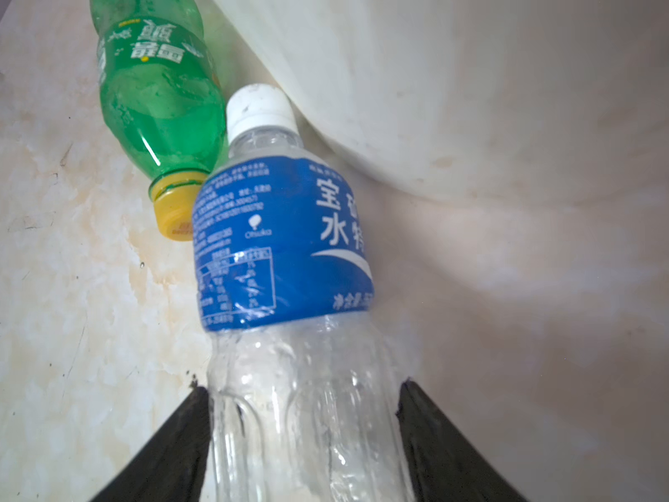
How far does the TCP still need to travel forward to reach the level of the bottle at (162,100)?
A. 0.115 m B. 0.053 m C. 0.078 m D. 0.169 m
C
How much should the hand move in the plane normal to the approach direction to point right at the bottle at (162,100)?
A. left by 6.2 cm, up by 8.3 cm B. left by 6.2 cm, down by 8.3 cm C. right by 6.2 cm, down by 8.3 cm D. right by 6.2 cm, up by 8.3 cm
A
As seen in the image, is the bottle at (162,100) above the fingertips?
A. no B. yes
B
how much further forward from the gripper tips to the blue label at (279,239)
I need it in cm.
0.8 cm
